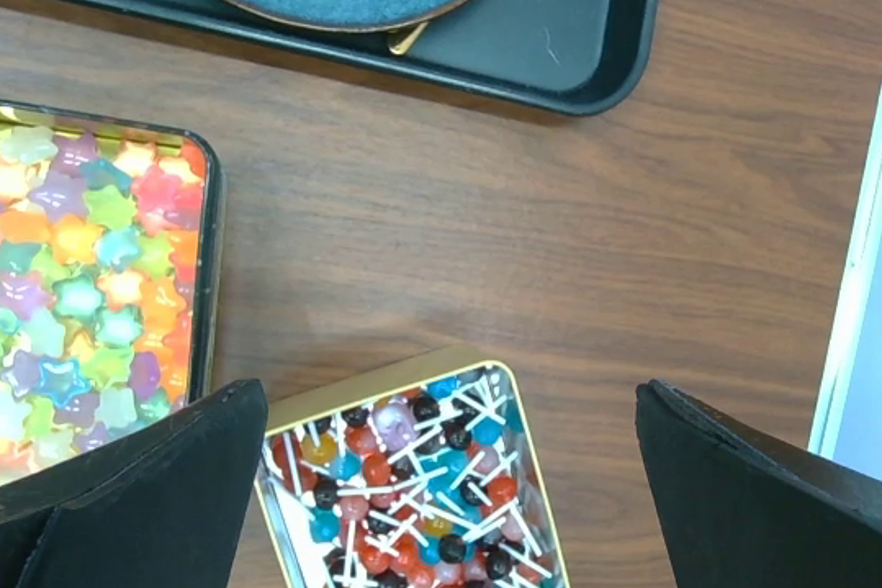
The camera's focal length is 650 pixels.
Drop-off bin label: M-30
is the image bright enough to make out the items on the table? Yes, the scene is well lit and the items are easy to make out.
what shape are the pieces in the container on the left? They are star-shaped.
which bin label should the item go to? It should go to the bin labelled M-30.
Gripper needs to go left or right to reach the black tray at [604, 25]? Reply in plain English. Relative to the gripper, the black tray at [604, 25] is on the right.
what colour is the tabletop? The tabletop is brown with a wood grain look.
